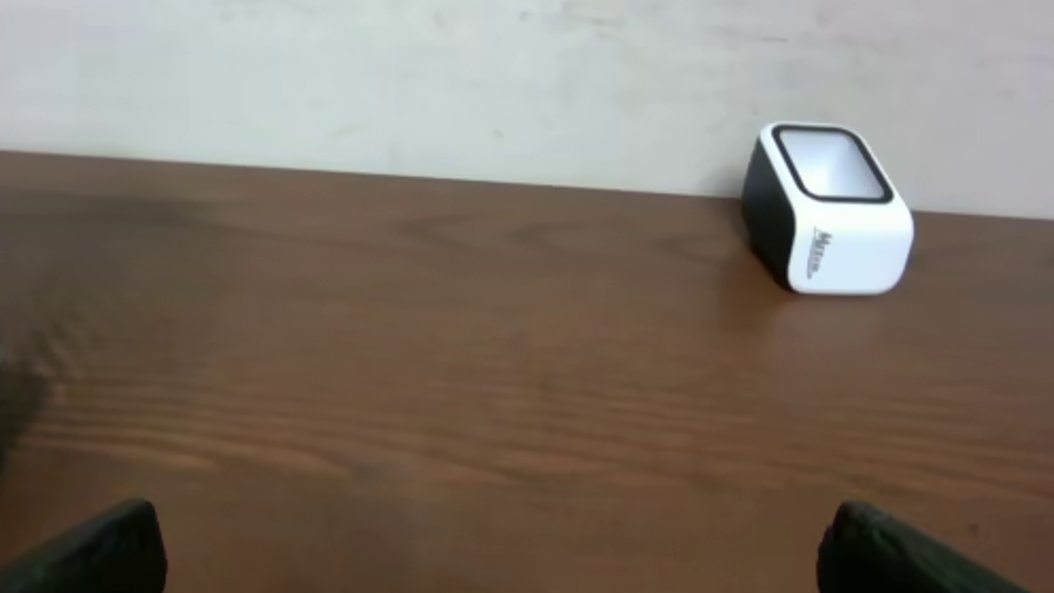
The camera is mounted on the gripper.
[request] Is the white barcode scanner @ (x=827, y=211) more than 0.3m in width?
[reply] No.
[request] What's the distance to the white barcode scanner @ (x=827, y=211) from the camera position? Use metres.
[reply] Its depth is about 0.458m.
